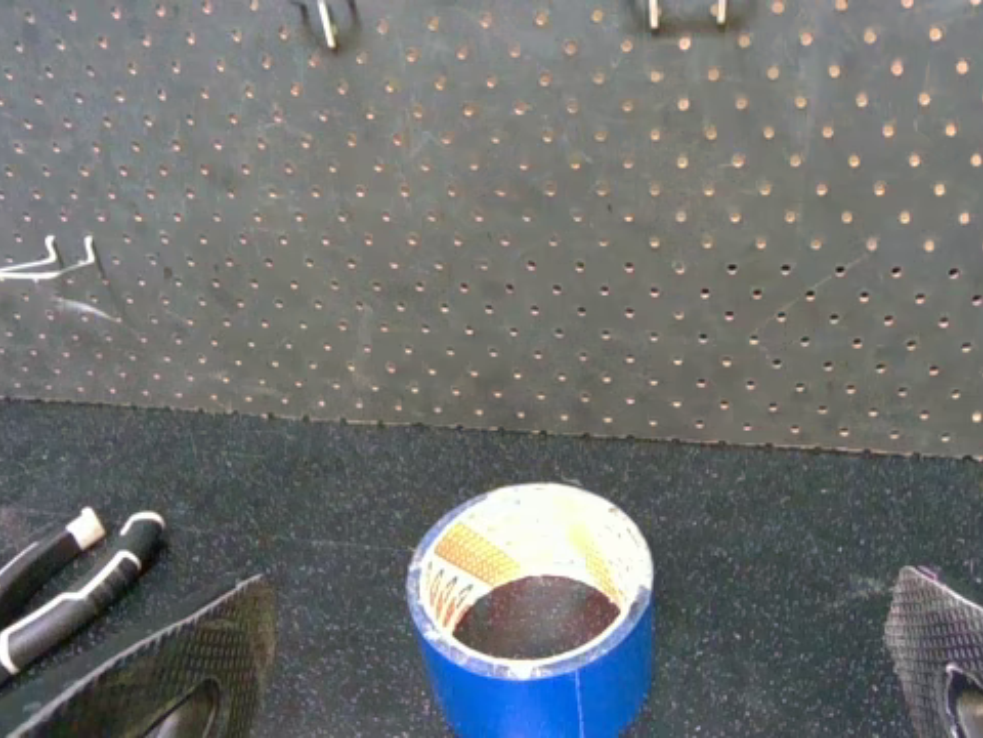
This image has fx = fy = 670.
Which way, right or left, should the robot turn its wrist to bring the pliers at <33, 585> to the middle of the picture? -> left
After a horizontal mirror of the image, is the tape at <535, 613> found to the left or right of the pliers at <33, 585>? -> left
